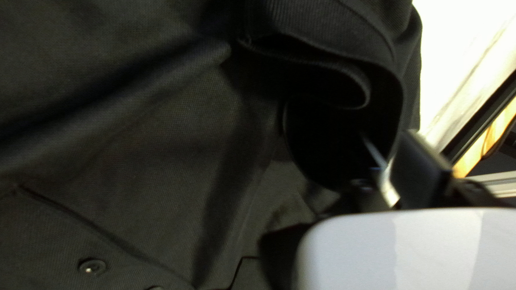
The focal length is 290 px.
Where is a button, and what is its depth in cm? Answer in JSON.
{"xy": [92, 267], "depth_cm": 14.4}
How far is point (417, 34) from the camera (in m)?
0.18
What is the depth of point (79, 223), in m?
0.13
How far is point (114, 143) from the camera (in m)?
0.12
